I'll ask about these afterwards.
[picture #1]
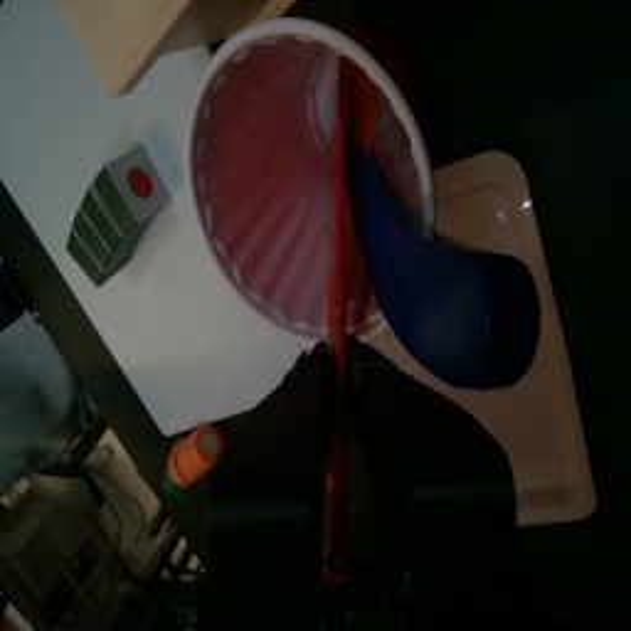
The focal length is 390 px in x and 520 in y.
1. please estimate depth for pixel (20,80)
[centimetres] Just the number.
31.9
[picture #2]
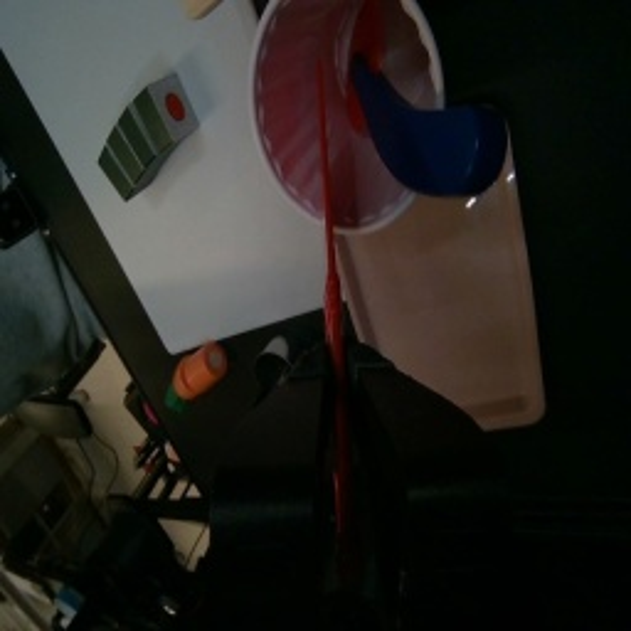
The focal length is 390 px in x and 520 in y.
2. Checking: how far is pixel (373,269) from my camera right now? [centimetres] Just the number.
34.7
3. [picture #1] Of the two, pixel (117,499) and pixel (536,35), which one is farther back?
pixel (117,499)
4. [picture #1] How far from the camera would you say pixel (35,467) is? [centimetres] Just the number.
79.2
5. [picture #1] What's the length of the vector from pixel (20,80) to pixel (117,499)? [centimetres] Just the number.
253.7
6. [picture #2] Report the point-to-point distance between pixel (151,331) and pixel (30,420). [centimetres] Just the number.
69.2
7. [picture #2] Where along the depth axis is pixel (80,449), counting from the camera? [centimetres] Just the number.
251.3
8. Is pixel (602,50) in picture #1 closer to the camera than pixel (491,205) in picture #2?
yep
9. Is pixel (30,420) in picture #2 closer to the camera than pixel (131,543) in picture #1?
yep
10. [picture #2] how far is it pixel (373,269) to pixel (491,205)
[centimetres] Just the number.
10.4
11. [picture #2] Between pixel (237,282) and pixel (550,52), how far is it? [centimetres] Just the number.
30.5
